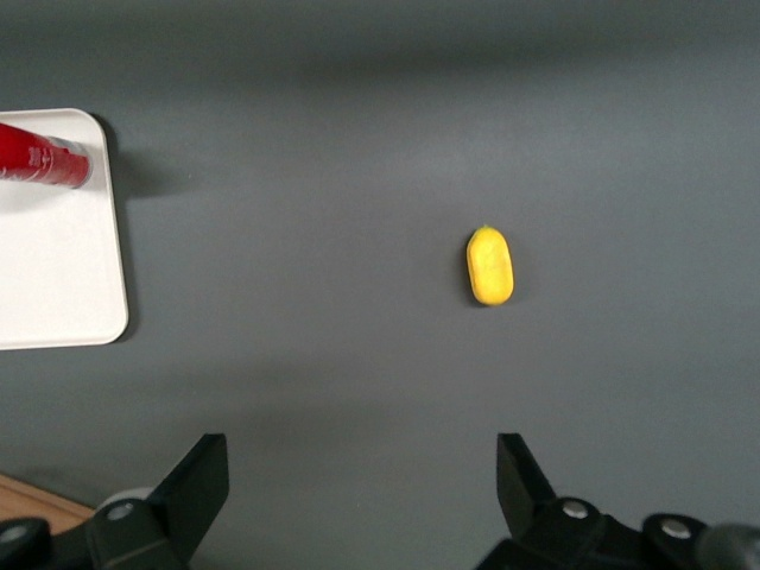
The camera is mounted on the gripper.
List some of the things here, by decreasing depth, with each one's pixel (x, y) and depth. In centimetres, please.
- white tray: [62, 277]; 53.5 cm
- red can: [25, 156]; 41.4 cm

